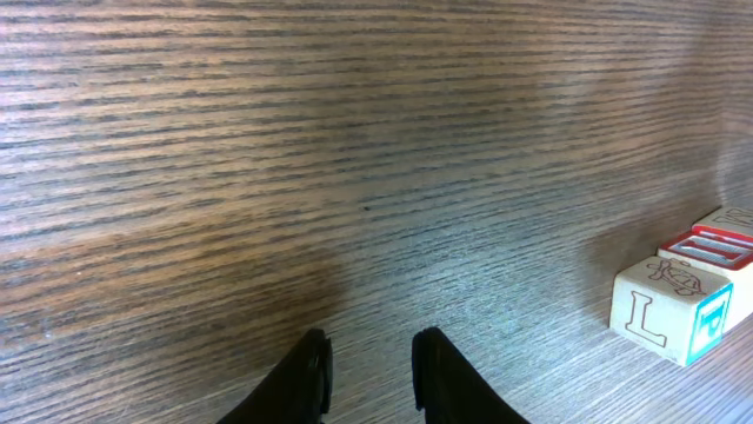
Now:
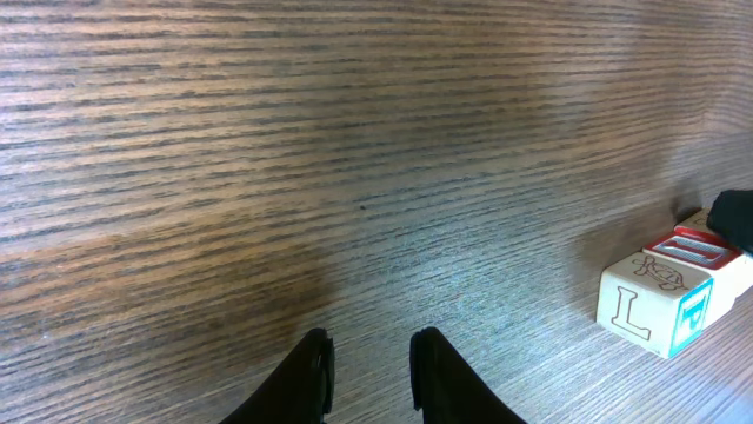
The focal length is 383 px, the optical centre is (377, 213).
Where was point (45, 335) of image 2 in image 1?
[47, 333]
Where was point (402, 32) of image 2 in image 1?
[407, 30]
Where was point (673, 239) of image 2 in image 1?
[691, 239]
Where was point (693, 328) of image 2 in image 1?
[712, 335]
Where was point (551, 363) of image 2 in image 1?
[562, 369]
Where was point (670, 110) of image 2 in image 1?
[685, 109]
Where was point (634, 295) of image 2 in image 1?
[649, 300]
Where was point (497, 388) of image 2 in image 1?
[506, 394]
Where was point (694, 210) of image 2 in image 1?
[713, 208]
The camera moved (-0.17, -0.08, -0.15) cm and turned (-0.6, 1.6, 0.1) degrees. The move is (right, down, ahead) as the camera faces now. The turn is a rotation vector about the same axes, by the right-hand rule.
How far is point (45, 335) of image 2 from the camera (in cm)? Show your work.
In image 1: (47, 333)
Lens distortion: small
With the camera's turn undone = (47, 333) rotated by (0.6, -1.6, -0.1) degrees = (29, 332)
Shift in x = 29 - 45 = -16 px
Pixels from centre = 29 - 377 = -348 px
Depth = (focal length * move right - pixels from centre * move ahead) / shift = (383 * (-0.17) - (-348) * (-0.15)) / (-16) = (-65.11 - 52.2) / (-16) = -117.31 / (-16) = 7.3 cm
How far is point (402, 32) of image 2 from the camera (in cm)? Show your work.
In image 1: (407, 30)
Lens distortion: small
With the camera's turn undone = (407, 30) rotated by (0.6, -1.6, -0.1) degrees = (396, 25)
Shift in y = 25 - 32 = -7 px, too small to triangulate
Estimated depth ≈ 9.5 cm
